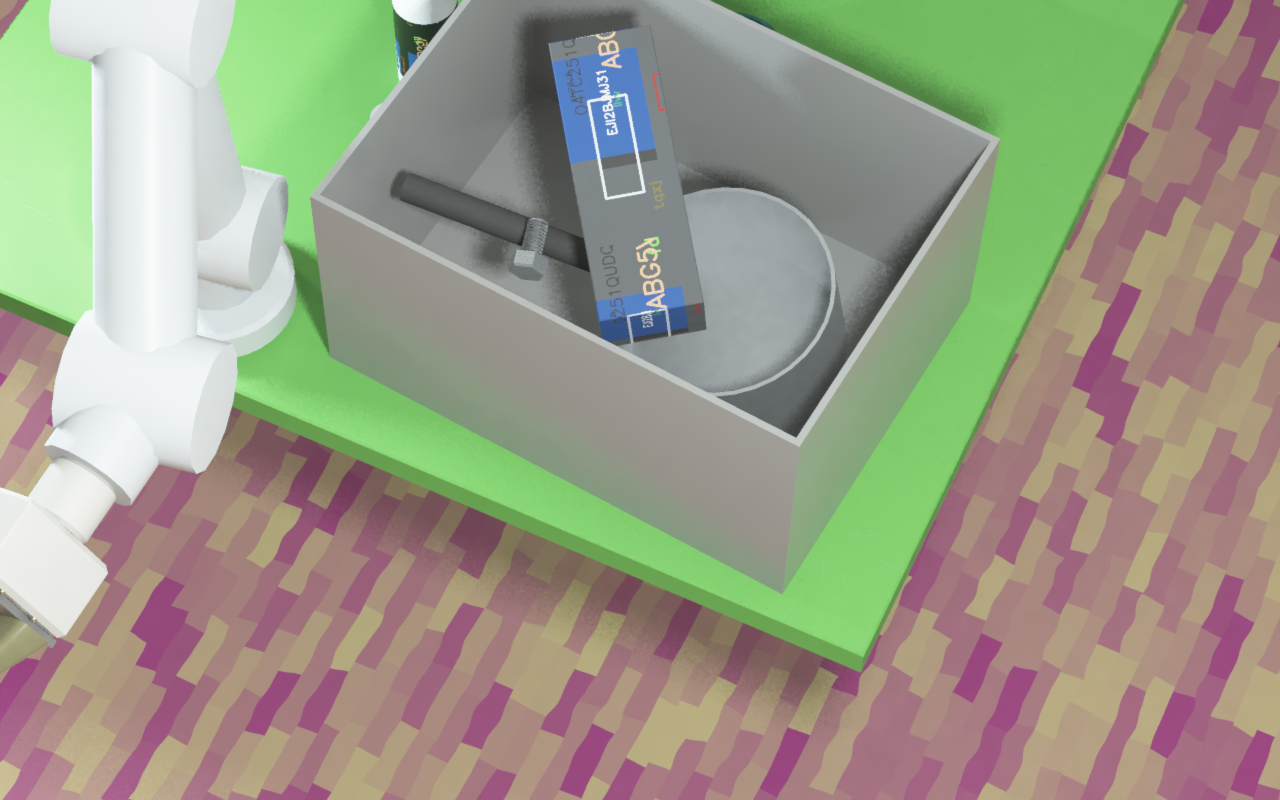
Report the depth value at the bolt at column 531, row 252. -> 2.37 m
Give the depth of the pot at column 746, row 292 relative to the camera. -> 2.47 m
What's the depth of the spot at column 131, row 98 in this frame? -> 2.15 m
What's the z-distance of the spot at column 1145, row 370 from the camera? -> 3.35 m
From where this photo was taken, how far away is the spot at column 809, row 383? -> 2.37 m
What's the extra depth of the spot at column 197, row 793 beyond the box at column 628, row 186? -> 0.76 m
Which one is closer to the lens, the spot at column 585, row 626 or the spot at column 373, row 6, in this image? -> the spot at column 373, row 6
